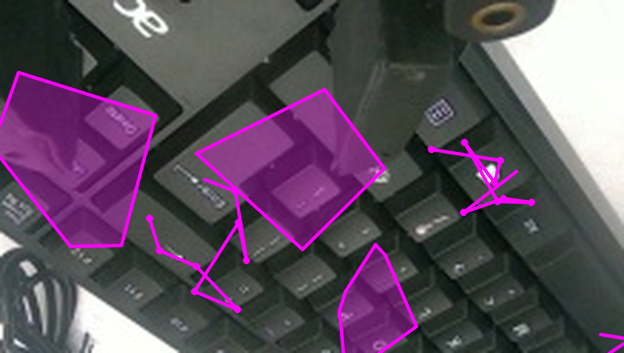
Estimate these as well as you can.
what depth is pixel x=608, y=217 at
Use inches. 7.9
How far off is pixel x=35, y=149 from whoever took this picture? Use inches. 3.4
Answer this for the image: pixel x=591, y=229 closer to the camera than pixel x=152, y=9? no
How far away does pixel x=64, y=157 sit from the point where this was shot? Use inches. 3.6
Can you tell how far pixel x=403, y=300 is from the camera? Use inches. 7.3
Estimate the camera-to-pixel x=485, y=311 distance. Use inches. 7.6
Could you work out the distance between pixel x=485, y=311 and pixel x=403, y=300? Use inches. 1.0
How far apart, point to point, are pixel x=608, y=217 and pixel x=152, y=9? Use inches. 6.0
